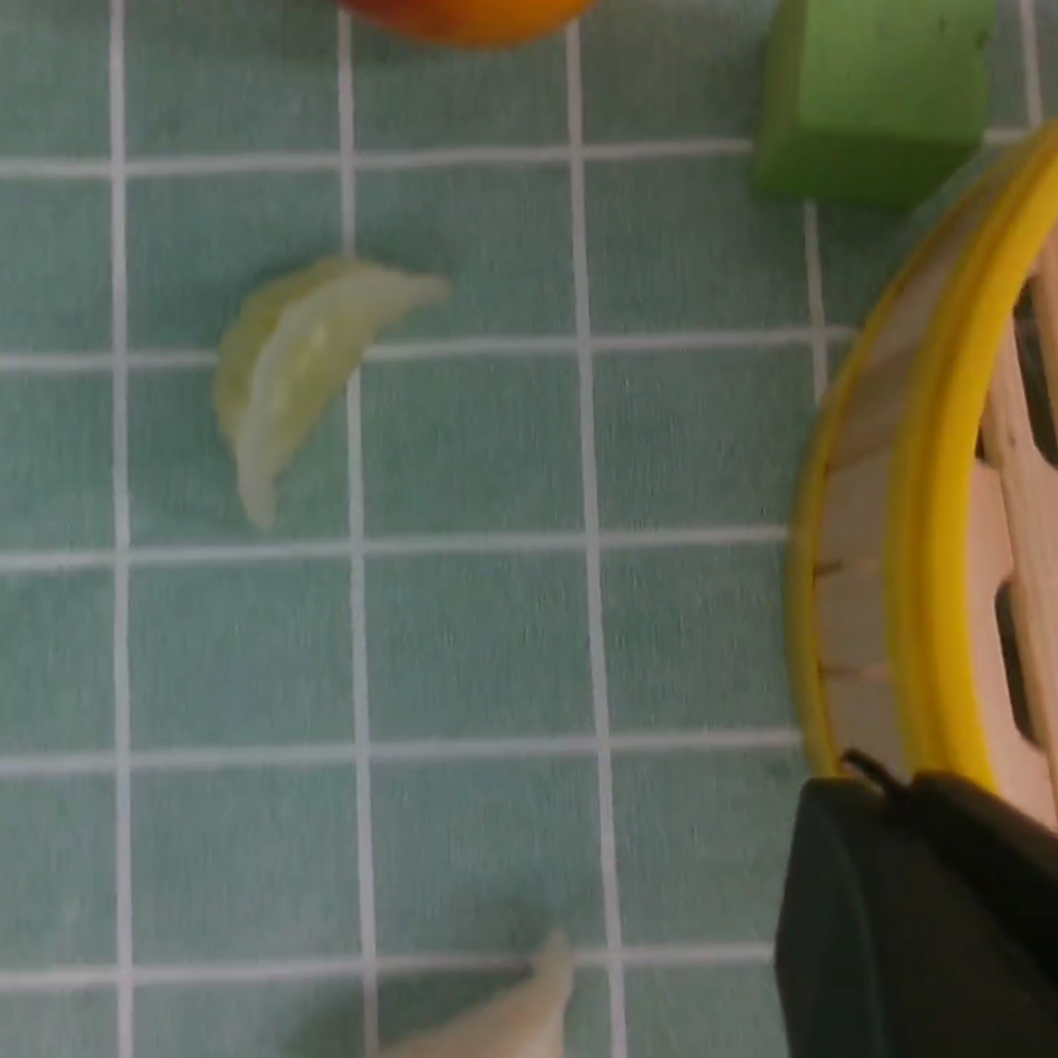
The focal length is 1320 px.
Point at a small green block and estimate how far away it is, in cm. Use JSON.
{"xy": [867, 87], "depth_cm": 24.4}
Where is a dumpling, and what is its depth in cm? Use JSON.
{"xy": [301, 366], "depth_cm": 26.9}
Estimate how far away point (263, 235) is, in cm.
27.5
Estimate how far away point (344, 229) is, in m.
0.275
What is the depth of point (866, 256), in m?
0.274
